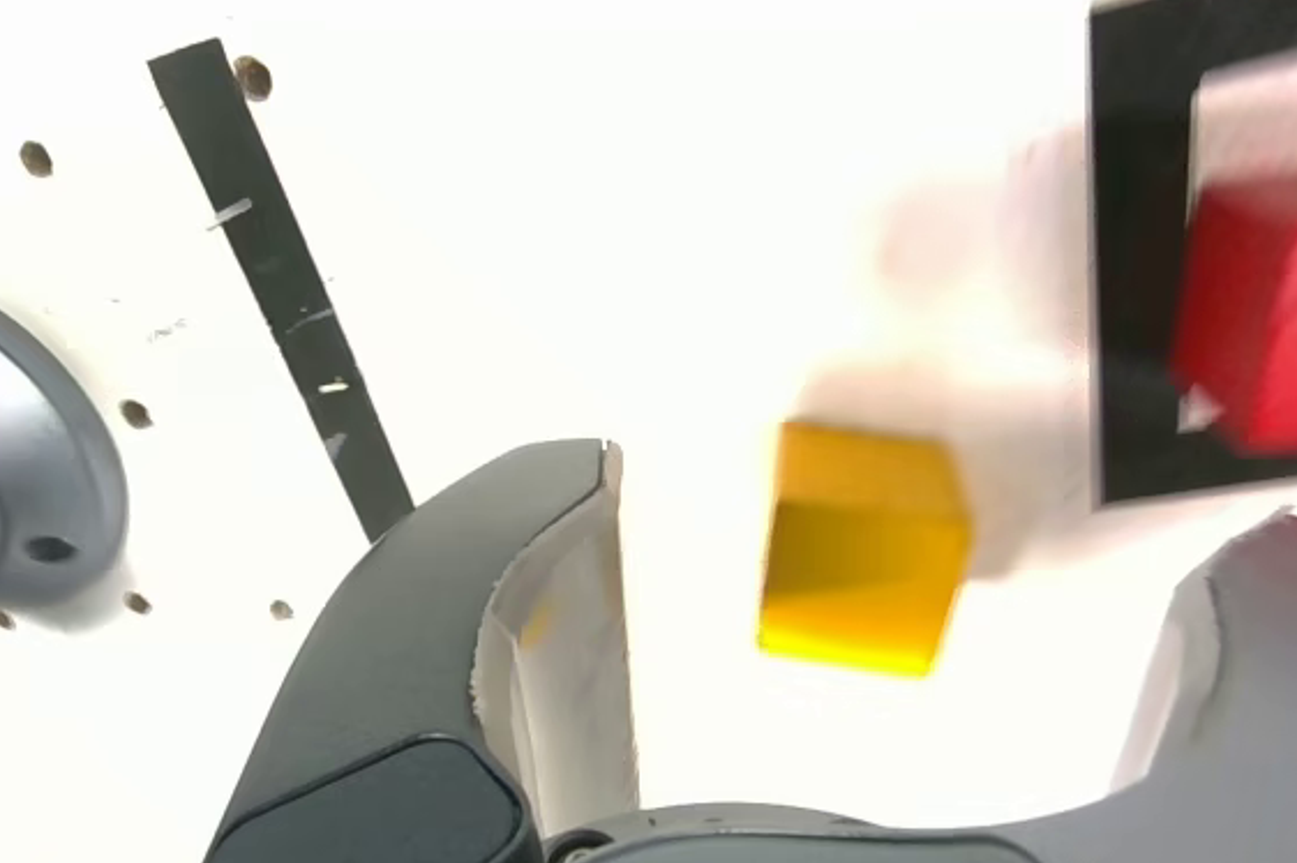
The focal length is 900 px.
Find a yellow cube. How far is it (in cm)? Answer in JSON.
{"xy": [868, 538], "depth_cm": 18.2}
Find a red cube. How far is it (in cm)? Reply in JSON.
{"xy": [1270, 308], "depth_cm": 15.1}
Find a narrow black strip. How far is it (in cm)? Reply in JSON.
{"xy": [197, 88], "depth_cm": 20.2}
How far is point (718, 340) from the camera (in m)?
0.210
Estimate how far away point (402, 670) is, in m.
0.080
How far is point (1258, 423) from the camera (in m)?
0.157
